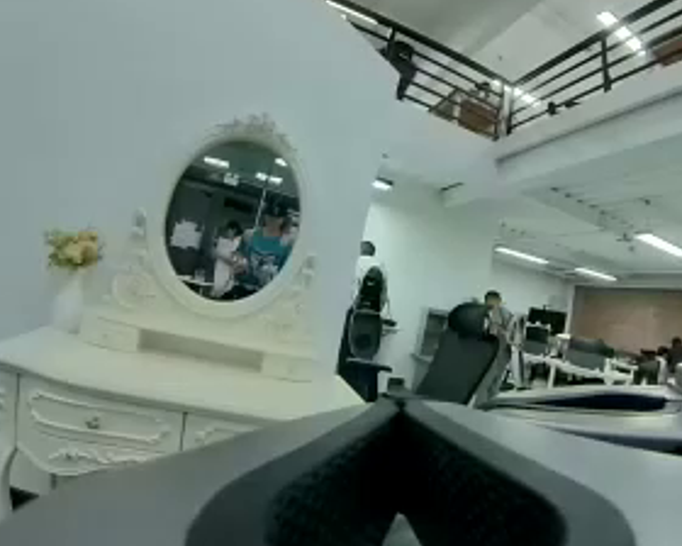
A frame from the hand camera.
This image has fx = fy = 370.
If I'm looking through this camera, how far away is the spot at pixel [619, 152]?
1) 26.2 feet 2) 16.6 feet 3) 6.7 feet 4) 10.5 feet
3) 6.7 feet
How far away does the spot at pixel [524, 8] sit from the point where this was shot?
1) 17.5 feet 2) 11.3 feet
2) 11.3 feet
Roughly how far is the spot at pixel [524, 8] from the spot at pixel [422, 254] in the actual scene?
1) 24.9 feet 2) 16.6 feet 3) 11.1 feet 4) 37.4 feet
3) 11.1 feet
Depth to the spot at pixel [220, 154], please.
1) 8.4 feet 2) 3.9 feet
2) 3.9 feet
